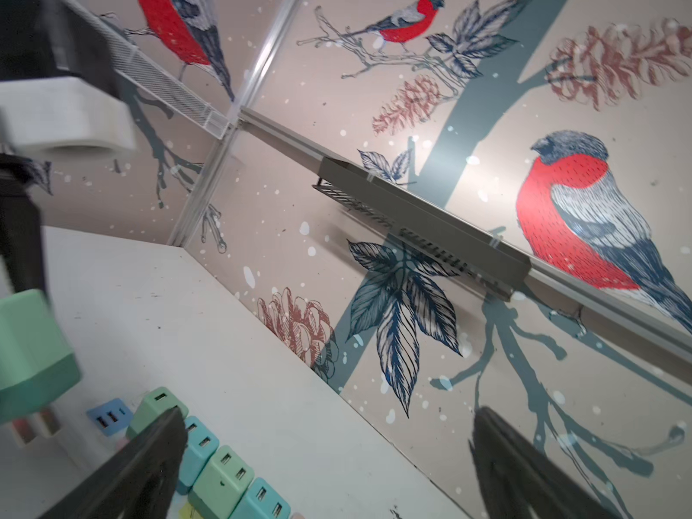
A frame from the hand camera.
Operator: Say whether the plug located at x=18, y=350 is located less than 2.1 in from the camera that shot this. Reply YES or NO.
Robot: NO
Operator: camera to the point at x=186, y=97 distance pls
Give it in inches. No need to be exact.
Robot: 26 in
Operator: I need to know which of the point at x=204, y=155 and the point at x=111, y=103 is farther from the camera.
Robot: the point at x=204, y=155
